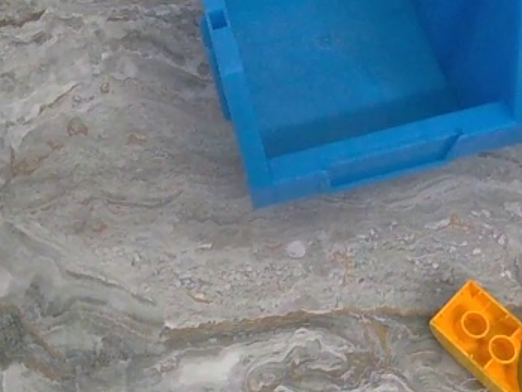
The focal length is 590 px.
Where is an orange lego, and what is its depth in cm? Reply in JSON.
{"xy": [473, 326], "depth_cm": 29.4}
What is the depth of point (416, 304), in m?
0.317
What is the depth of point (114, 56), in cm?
41.9
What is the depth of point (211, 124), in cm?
38.4
